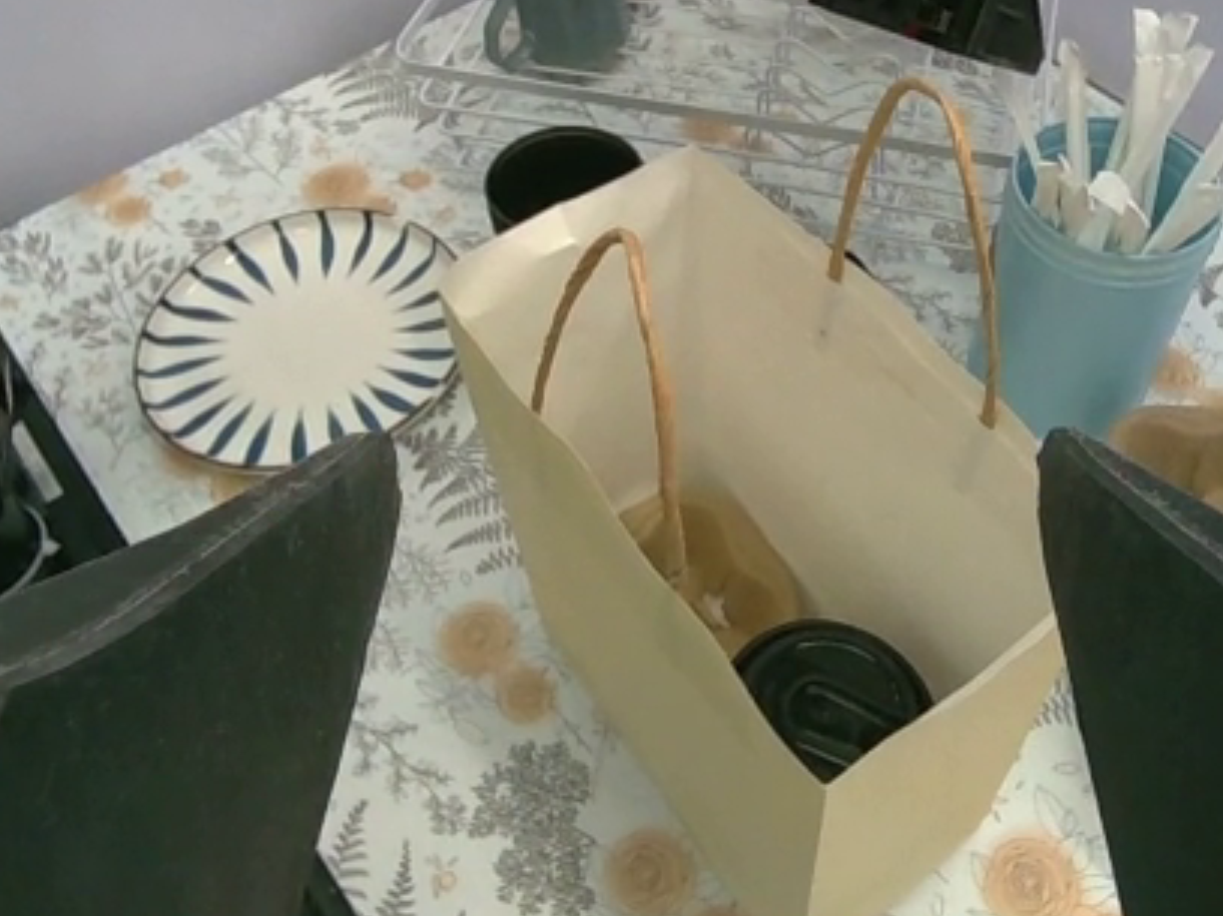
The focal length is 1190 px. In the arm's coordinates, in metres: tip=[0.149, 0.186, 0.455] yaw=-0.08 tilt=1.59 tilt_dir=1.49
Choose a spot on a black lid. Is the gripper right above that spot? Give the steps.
Black lid: at (827, 683)
Going straight down, the gripper lands: below the image
Offset right in the image ≈ 0.033 m
Offset up in the image ≈ 0.110 m
Image right, in the arm's axes = (cos(yaw), sin(yaw)) = (cos(-0.08), sin(-0.08)) = (0.997, -0.080)
Image up, in the arm's axes = (-sin(yaw), cos(yaw)) = (0.080, 0.997)
Move = offset right * image right + offset up * image up = 0.033 * (0.997, -0.080) + 0.110 * (0.080, 0.997) = (0.042, 0.107) m
New position = tip + move = (0.149, 0.186) + (0.042, 0.107) = (0.191, 0.293) m
Distance to move = sqrt(0.042^2 + 0.107^2) = 0.115 m
Lined up (within 0.02 m)? 0.115 >= 0.02, so no
